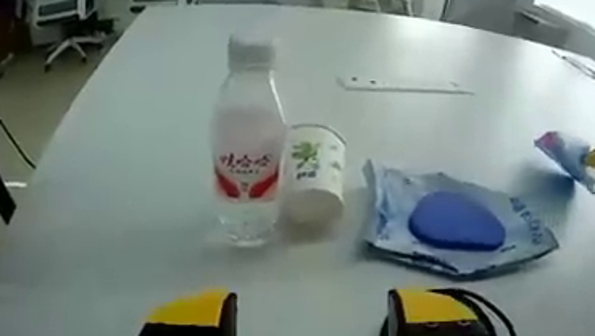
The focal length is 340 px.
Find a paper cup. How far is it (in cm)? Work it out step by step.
Pixel: (315, 159)
Edges: (311, 225), (315, 125)
Span in the image = √((315 − 311)² + (225 − 125)²) = 100 px
Real span ≈ 9.5 cm
Depth = focal length × real span ÷ span in the image = 340 × 9.5 ÷ 100 = 32.3 cm
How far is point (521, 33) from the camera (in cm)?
213.5
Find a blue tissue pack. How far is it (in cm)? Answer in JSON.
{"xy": [437, 223], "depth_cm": 31.4}
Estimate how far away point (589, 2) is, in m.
1.915
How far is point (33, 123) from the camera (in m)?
1.581
